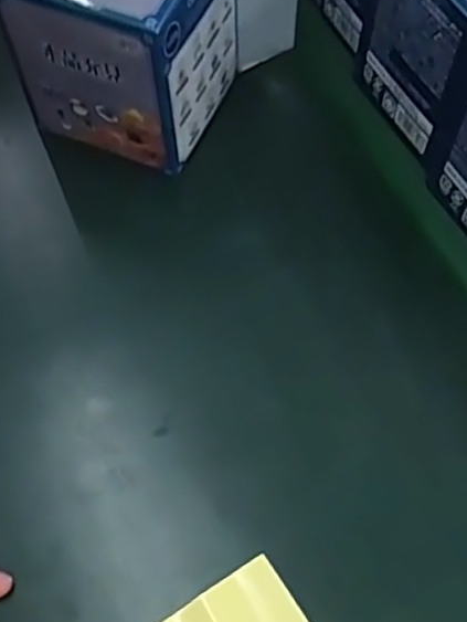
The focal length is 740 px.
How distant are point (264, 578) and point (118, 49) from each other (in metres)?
0.220

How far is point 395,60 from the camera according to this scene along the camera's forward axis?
1.232ft

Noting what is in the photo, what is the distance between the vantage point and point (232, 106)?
0.392m

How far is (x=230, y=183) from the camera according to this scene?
37.8cm

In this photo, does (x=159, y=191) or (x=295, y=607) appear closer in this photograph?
(x=295, y=607)

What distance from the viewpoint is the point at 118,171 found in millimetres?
385

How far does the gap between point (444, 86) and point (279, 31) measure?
0.108 metres

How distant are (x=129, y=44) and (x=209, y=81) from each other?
0.070 meters

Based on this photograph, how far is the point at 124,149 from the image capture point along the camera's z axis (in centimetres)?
37.4

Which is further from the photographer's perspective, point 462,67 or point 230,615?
point 462,67

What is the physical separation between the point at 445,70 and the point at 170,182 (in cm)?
14.4

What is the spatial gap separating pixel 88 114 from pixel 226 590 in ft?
0.741

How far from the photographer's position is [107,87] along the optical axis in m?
0.340

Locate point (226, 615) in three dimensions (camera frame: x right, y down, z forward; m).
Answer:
(-0.002, 0.111, 0.271)

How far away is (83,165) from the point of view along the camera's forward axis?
390 millimetres

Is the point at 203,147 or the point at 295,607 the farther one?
the point at 203,147

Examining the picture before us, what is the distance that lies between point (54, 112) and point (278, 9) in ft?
0.429

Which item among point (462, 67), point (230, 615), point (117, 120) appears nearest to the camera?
point (230, 615)

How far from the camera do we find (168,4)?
0.306m

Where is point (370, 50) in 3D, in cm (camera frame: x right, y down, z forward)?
(7.4, -14.0, 39.3)

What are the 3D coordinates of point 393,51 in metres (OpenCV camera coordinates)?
(0.082, -0.133, 0.374)

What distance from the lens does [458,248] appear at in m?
0.362

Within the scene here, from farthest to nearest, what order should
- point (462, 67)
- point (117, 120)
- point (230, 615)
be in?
1. point (117, 120)
2. point (462, 67)
3. point (230, 615)
